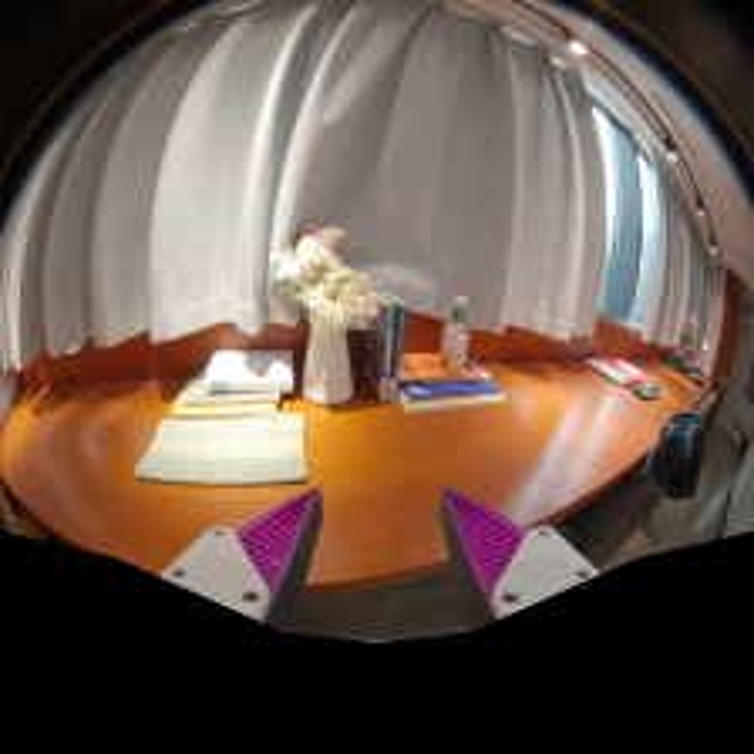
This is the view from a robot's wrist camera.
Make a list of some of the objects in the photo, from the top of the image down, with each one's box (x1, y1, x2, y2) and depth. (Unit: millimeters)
1. white flower bouquet: [269, 226, 380, 330]; 542 mm
2. clear spray bottle: [441, 296, 471, 370]; 742 mm
3. white vase: [303, 316, 353, 404]; 666 mm
4. white book: [205, 350, 293, 394]; 667 mm
5. orange book: [401, 353, 488, 380]; 808 mm
6. red book: [586, 357, 643, 387]; 1036 mm
7. white book: [182, 377, 279, 407]; 628 mm
8. blue book: [401, 380, 502, 401]; 752 mm
9. light green cloth: [135, 414, 306, 485]; 515 mm

